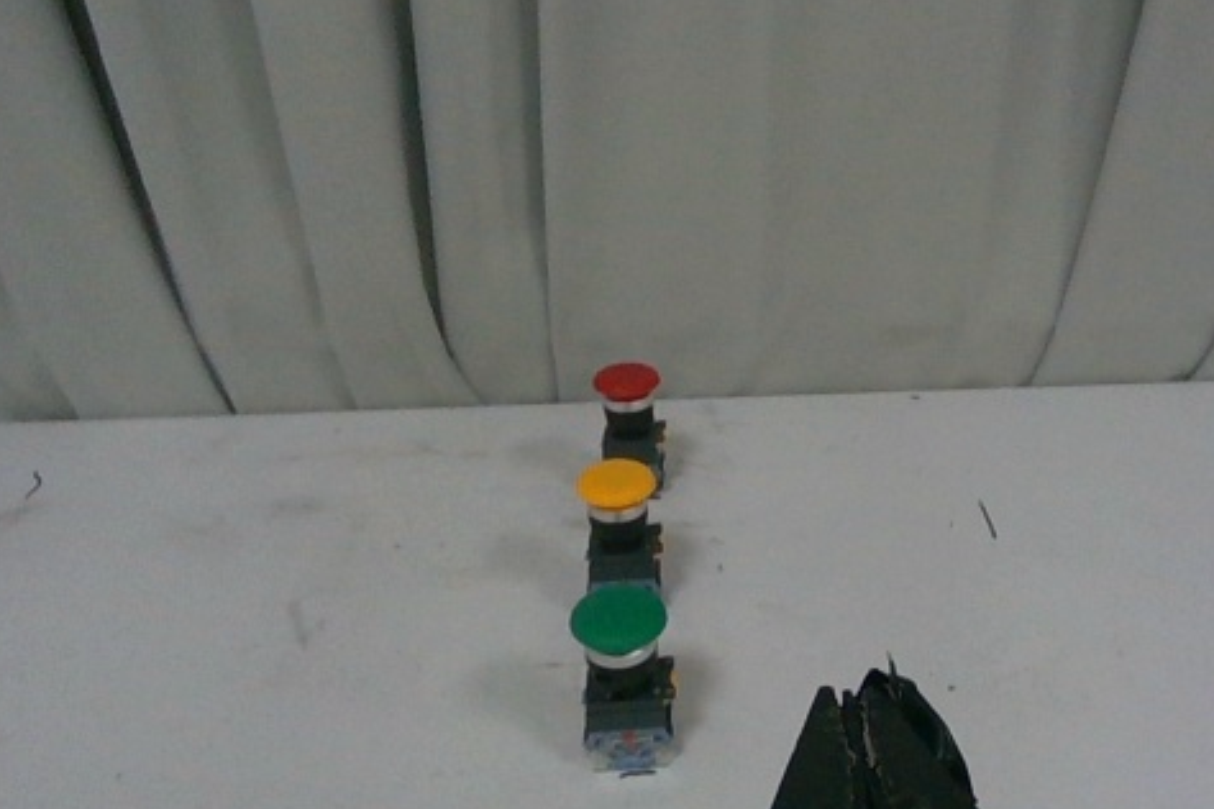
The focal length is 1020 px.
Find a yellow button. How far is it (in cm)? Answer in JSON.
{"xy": [613, 485], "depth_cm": 48.5}
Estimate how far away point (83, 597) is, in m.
0.55
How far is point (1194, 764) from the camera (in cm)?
43.6
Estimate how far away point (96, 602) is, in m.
0.55
